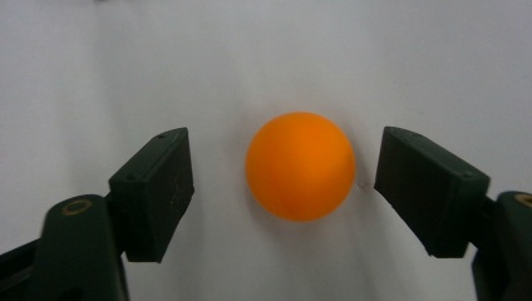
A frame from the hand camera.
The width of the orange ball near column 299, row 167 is 3.9 cm.
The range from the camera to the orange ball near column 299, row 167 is 8.8 cm.
